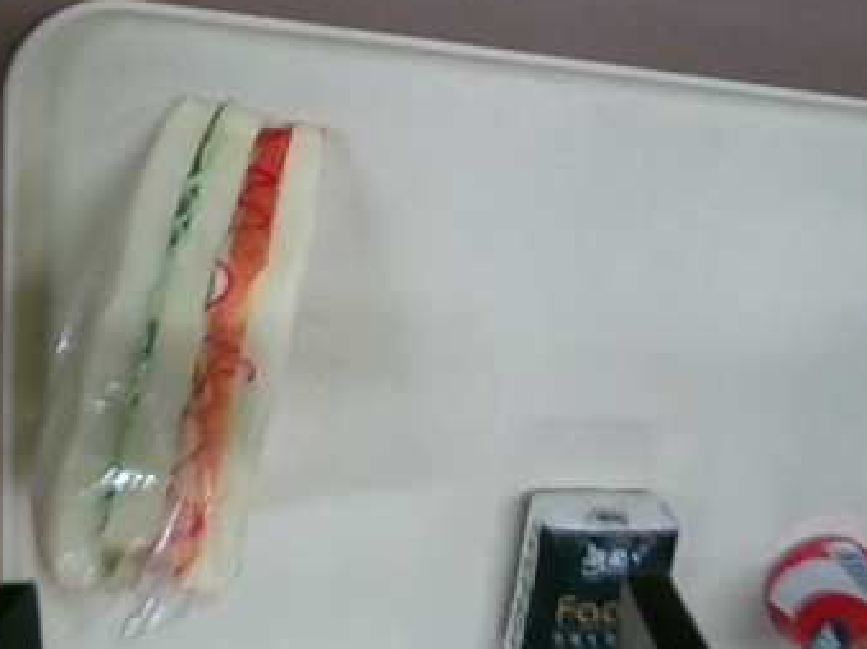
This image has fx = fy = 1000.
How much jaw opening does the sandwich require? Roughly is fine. 0.07 m
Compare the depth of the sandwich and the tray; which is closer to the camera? The sandwich
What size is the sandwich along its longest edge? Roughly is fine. 0.16 m
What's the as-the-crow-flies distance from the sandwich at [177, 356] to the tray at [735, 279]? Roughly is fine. 0.20 m
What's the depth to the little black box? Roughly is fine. 0.37 m
